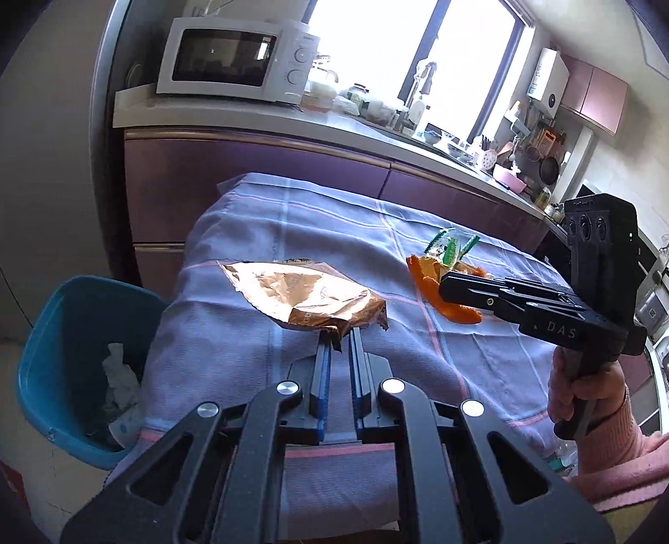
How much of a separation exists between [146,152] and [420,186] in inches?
31.39

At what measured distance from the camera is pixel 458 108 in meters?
1.34

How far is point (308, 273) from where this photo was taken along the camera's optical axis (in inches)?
5.33

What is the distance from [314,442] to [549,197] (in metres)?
2.32

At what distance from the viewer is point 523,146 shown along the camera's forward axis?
4.893 ft

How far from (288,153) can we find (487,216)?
953 mm

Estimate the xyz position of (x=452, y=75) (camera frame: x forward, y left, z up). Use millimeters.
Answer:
(1155, -740, 1234)

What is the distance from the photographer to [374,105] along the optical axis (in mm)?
1029

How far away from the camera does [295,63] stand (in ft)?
1.87

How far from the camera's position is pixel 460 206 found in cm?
92.7

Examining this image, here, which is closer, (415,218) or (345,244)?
(345,244)

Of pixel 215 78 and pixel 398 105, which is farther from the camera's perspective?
pixel 398 105

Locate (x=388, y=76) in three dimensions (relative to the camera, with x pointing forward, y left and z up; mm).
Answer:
(1079, -282, 1041)

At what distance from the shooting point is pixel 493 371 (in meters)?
0.24

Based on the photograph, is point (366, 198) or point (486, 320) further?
point (366, 198)

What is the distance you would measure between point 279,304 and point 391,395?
0.07 meters

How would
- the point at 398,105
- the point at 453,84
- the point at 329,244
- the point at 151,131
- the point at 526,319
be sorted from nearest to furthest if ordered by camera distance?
the point at 526,319, the point at 329,244, the point at 151,131, the point at 398,105, the point at 453,84

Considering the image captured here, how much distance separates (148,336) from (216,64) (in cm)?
70.4

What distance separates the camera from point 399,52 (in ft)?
3.22

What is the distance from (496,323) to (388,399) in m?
0.32

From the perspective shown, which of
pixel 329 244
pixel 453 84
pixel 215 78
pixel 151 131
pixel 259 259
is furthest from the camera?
pixel 453 84

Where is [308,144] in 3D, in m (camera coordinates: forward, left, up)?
(0.584, 0.064, 0.312)

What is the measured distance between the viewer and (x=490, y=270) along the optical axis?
1.421 feet
